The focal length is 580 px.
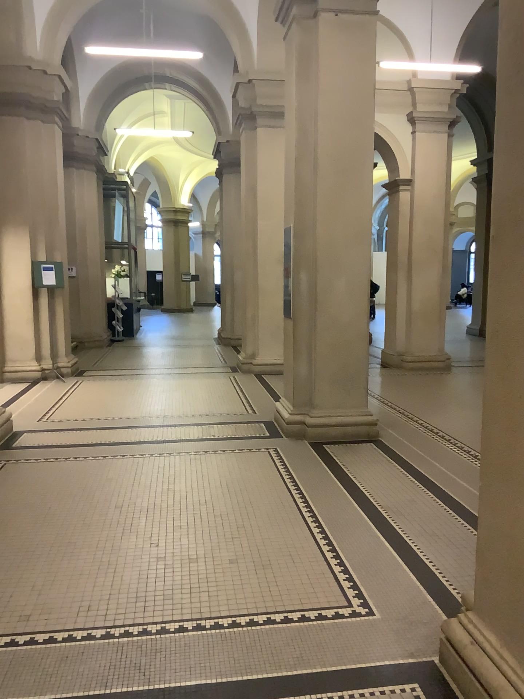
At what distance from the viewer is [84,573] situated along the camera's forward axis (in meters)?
3.03

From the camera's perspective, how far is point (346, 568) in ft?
10.1

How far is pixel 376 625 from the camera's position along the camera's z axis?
259 centimetres

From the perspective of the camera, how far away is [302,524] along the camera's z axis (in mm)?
3652

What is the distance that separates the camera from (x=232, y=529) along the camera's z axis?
3574 millimetres

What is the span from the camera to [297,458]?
497cm

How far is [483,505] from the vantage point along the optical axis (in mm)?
2172

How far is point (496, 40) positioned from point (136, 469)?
3.81m

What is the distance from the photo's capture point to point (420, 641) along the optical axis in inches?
98.0

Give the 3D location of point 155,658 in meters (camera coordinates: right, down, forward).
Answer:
(-0.43, 1.29, 2.37)

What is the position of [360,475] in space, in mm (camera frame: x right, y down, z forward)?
(779, 1044, 4551)

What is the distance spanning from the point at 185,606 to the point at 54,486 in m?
1.94

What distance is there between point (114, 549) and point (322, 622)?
4.29ft

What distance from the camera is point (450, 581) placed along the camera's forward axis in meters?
2.98

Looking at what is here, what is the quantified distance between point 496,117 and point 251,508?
283 cm

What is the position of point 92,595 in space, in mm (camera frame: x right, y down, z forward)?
(-818, 1233, 2826)
